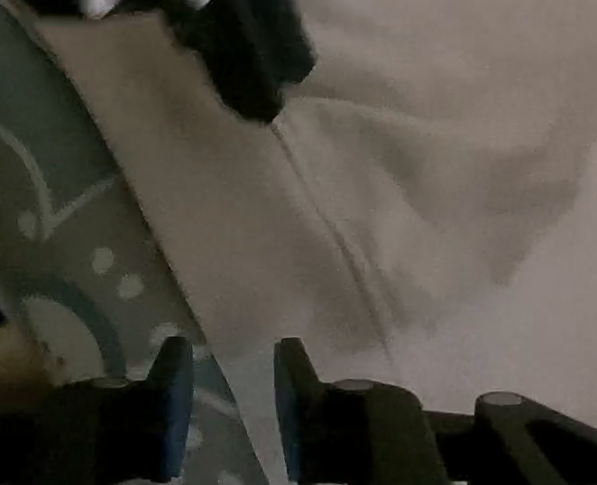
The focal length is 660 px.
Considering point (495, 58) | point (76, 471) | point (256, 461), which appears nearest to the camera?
point (76, 471)

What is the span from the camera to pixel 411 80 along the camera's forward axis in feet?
0.739

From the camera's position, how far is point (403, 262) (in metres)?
0.195

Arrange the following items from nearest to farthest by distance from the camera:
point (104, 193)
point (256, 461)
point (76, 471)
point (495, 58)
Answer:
point (76, 471), point (256, 461), point (104, 193), point (495, 58)

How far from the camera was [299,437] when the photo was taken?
0.101 meters

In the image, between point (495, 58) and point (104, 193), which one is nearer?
point (104, 193)

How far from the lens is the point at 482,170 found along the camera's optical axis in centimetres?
21.3

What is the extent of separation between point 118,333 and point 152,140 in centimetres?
6.1

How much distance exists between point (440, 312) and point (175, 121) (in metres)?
0.100

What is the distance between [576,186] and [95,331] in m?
0.162

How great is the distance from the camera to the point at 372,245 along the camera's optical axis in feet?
0.643

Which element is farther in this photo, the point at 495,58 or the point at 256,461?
the point at 495,58

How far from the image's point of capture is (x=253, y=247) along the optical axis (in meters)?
0.194

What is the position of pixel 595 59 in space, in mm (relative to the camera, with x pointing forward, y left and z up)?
(243, -120, 71)

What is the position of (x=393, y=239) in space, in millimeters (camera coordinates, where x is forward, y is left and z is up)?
(198, -28, 1)

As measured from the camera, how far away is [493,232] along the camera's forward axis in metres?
0.203

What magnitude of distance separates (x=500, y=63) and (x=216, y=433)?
6.43 inches

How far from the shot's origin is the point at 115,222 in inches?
7.69

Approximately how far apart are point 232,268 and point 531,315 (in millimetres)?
90

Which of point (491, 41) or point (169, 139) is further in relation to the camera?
point (491, 41)

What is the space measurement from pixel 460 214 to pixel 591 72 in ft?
0.304

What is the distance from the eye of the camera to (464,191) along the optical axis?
20.9 centimetres

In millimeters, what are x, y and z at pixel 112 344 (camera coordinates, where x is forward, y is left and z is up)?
(181, 52, -29)
